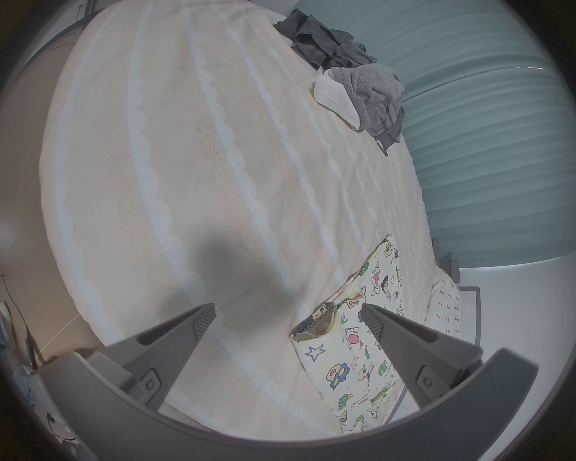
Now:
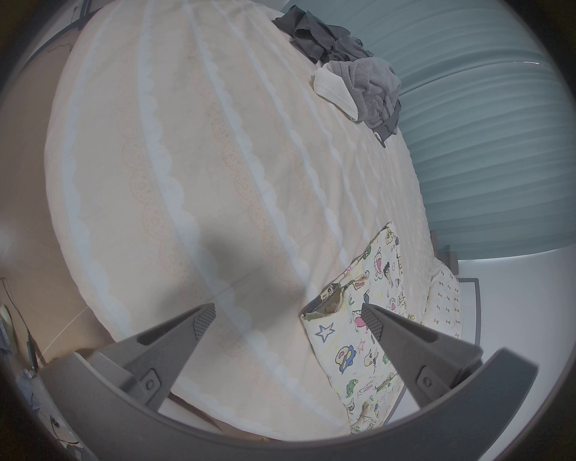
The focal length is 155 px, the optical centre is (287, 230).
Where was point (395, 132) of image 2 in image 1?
[398, 140]
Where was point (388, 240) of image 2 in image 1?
[387, 253]
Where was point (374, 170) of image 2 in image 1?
[375, 181]
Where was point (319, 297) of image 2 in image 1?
[311, 317]
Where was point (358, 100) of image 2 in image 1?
[360, 108]
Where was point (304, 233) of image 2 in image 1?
[297, 253]
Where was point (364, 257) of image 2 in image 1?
[361, 274]
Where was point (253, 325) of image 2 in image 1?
[242, 345]
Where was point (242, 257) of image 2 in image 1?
[231, 281]
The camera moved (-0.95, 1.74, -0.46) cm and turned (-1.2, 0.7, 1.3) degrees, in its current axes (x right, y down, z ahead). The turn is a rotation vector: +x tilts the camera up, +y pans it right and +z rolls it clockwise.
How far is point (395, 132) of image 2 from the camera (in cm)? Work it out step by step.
Same point in image 1: (398, 140)
Lens distortion: too large to triangulate
Depth ~ 43.6 cm
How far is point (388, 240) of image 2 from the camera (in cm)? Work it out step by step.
Same point in image 1: (387, 253)
Lens distortion: too large to triangulate
Depth ~ 31.7 cm
